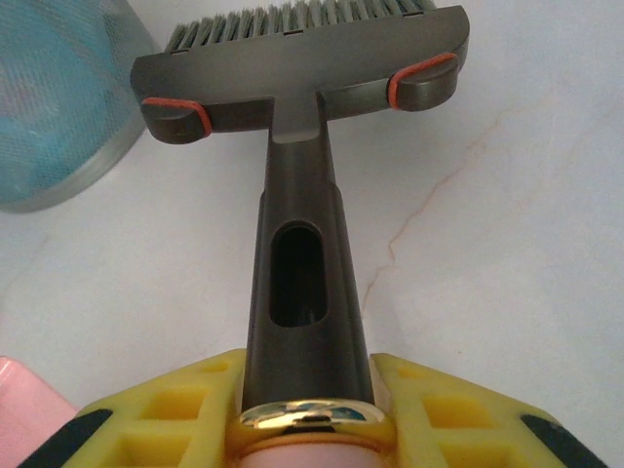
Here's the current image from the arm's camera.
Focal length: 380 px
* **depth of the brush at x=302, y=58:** 14.7 centimetres.
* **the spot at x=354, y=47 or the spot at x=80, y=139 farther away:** The spot at x=80, y=139.
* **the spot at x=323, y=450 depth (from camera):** 6.1 centimetres.
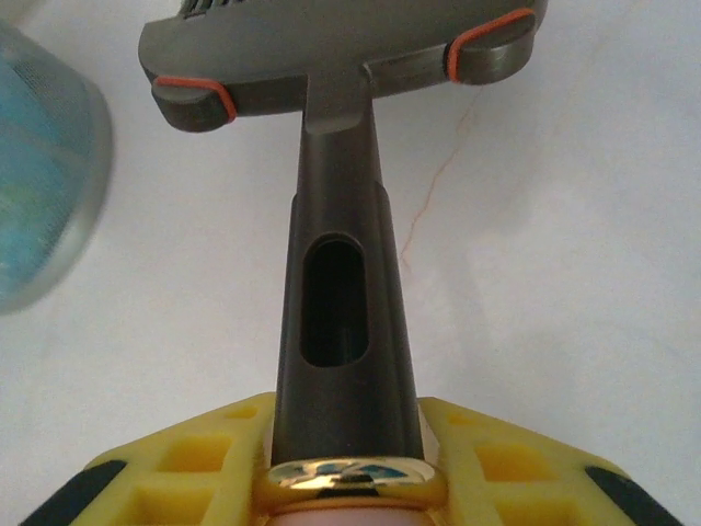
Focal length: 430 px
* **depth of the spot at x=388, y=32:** 12.7 centimetres.
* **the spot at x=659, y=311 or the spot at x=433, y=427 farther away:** The spot at x=659, y=311.
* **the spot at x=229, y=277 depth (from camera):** 25.4 centimetres.
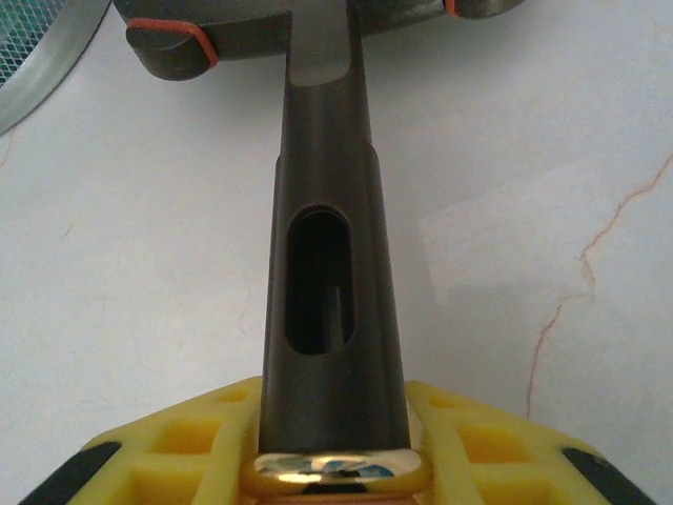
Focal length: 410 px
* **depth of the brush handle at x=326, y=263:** 8.1 centimetres.
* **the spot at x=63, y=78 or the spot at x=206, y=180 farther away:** The spot at x=63, y=78.
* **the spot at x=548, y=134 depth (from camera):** 12.7 centimetres.
